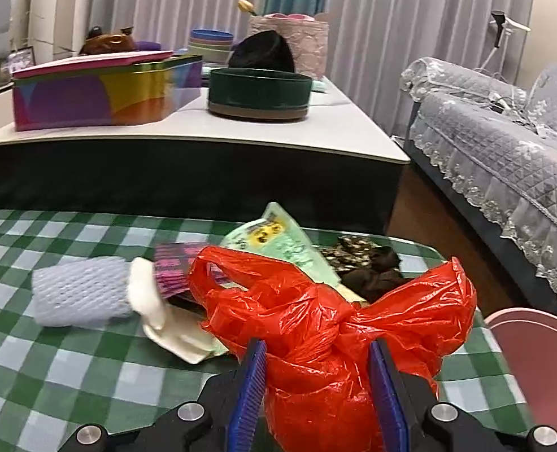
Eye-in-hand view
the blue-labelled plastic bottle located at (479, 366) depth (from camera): No blue-labelled plastic bottle in view
depth of the dark bowl located at (260, 92): 409 millimetres
viewer distance to point (157, 155): 366 millimetres
point (425, 301) or point (344, 386) nearer camera: Point (344, 386)
depth to the low cabinet located at (184, 146): 361 millimetres
